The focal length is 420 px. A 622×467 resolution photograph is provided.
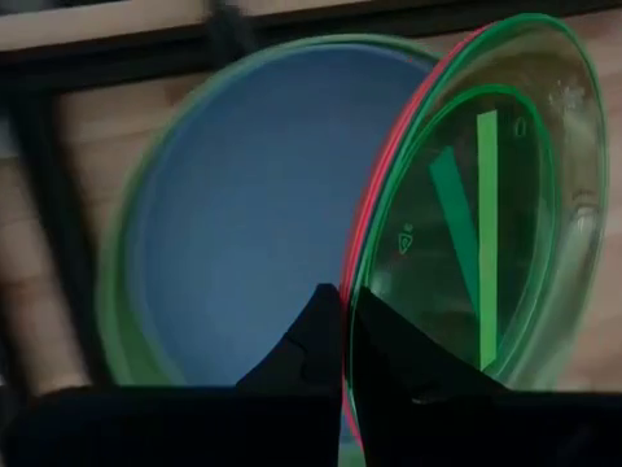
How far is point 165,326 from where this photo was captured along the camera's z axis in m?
0.231

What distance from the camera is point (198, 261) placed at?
229 mm

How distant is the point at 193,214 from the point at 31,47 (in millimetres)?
111

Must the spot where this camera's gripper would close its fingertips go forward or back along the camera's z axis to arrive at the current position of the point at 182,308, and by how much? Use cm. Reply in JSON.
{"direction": "forward", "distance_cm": 12.2}

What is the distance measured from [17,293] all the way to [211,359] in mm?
108

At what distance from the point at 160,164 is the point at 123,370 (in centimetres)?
11.6

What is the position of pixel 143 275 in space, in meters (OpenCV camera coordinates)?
(-0.091, 0.023, 0.227)

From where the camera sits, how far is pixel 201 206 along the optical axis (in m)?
0.225

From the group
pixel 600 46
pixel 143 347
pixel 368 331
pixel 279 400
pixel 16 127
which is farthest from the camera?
pixel 600 46

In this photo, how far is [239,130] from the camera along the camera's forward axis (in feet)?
0.729

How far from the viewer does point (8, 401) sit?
224 mm

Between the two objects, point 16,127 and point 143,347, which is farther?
point 143,347

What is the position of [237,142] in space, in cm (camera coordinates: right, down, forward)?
(-3.9, -4.8, 22.3)

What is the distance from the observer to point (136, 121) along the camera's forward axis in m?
0.220

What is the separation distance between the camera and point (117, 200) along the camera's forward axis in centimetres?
22.3

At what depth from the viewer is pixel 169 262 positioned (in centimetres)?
22.7

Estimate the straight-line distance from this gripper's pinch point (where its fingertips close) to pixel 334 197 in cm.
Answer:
13.7

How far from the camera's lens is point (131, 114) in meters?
0.218

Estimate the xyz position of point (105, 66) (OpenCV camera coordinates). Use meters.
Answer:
(-0.103, -0.083, 0.209)

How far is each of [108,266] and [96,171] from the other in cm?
5.1

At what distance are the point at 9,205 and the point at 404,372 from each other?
22.6 cm

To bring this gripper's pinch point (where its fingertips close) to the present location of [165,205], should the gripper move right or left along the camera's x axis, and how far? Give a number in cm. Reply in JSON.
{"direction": "left", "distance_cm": 8.7}

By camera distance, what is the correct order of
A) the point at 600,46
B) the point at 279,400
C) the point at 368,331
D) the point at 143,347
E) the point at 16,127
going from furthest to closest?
the point at 600,46 → the point at 143,347 → the point at 16,127 → the point at 368,331 → the point at 279,400

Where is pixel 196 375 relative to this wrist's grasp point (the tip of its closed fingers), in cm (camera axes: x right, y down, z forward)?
(-7.5, 6.0, 12.5)

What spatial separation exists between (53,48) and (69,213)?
81mm

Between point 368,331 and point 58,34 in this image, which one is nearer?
point 368,331
